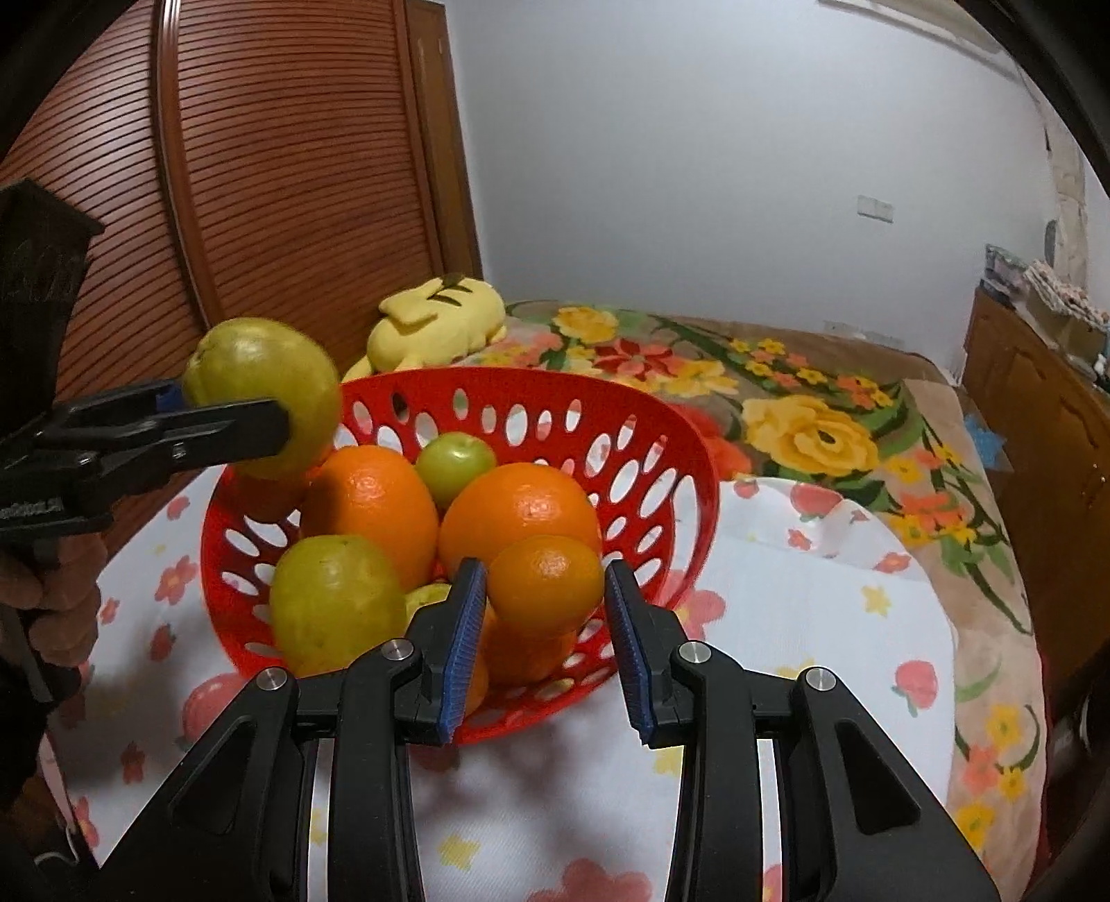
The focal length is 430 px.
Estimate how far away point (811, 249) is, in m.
1.42
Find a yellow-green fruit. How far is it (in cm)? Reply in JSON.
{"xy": [248, 358], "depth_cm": 11.7}
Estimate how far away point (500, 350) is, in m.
1.10
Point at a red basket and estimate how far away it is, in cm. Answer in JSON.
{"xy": [630, 449], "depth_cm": 22.8}
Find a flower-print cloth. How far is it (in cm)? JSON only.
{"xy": [564, 809], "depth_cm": 14.4}
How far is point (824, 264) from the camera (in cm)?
142.7
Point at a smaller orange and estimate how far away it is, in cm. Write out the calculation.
Position in the image: (545, 583)
Edges: (545, 535), (545, 637)
Size in pixels = 637 - 535 = 102 px
Actual size ≈ 2.9 cm
Distance from the camera = focal length · actual size / size in pixels = 430 · 2.9 / 102 = 12.2 cm
